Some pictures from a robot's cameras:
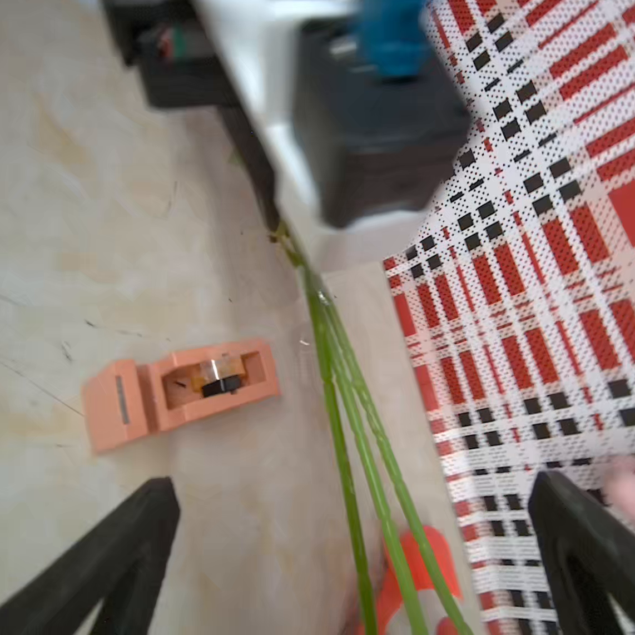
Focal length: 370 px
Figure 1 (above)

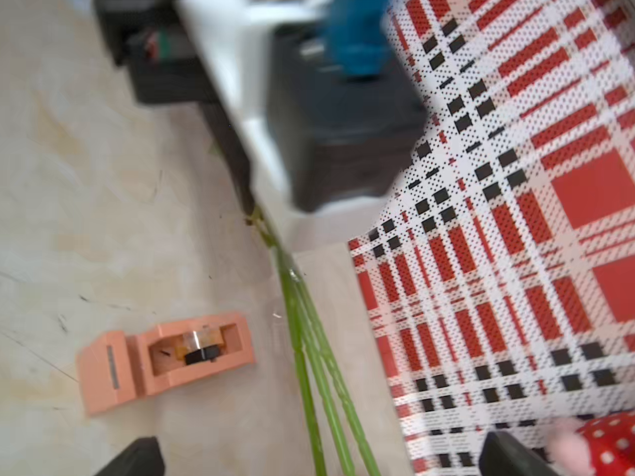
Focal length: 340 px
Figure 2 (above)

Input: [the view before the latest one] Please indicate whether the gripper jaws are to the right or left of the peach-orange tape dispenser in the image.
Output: Right.
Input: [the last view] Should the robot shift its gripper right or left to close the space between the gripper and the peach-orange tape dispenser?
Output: Left.
